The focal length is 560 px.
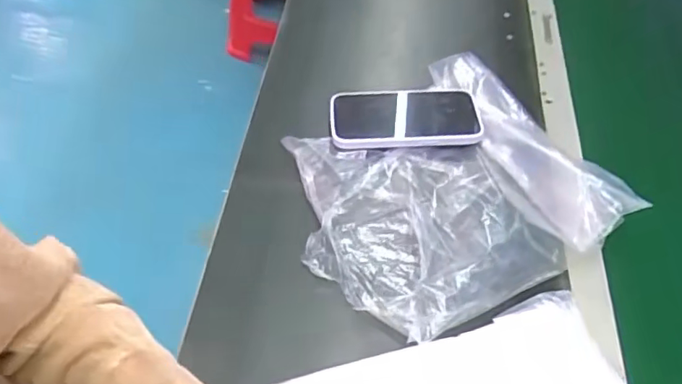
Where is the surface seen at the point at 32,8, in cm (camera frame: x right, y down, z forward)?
(-100.8, -60.0, 185.4)

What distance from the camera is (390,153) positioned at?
1.786ft

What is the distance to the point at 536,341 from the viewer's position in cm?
42.2

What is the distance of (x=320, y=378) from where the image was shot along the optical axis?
1.347 ft

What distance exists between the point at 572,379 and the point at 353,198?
226mm

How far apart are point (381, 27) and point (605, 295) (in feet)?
1.94

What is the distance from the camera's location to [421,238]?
47.1 centimetres

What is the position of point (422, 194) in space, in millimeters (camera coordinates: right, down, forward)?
(75, 2, 515)

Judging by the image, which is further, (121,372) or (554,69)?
(554,69)

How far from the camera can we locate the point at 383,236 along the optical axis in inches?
19.48

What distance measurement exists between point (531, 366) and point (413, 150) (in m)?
0.22

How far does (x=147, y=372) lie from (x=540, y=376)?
0.909 ft

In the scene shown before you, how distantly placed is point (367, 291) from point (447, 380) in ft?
0.31

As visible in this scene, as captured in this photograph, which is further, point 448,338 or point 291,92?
point 291,92

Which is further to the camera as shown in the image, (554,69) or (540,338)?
(554,69)

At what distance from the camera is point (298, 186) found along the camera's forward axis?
53.0cm

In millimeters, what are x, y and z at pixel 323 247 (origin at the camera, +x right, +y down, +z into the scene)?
(-15, 47, 478)

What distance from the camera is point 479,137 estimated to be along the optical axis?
55.0 centimetres

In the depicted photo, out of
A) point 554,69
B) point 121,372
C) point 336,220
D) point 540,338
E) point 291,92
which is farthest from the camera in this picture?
point 291,92

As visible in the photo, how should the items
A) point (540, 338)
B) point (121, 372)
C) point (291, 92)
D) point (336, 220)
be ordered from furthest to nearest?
point (291, 92), point (336, 220), point (540, 338), point (121, 372)

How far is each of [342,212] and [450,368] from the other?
0.16m

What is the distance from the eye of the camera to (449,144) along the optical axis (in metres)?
0.55

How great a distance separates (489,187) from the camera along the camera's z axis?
521mm
